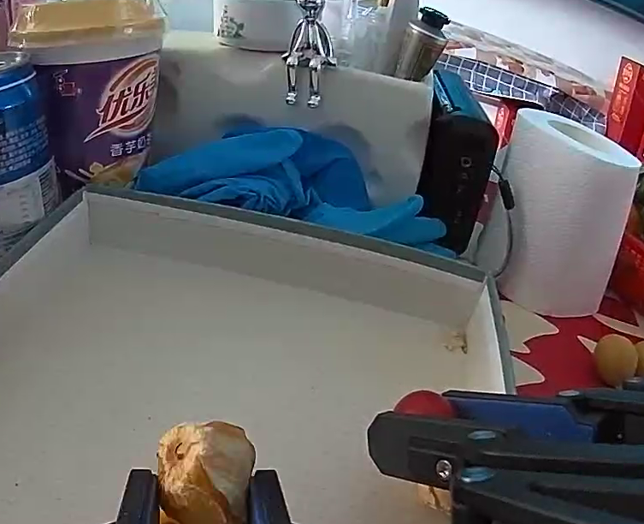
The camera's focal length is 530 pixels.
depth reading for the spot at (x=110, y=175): 25.5 centimeters
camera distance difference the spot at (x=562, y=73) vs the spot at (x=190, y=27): 123.0 centimeters
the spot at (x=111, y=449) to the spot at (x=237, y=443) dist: 8.1 centimeters
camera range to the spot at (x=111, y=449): 16.2 centimeters
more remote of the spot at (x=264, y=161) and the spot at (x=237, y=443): the spot at (x=264, y=161)
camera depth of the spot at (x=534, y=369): 24.7 centimeters
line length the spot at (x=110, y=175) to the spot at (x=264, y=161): 8.0 centimeters
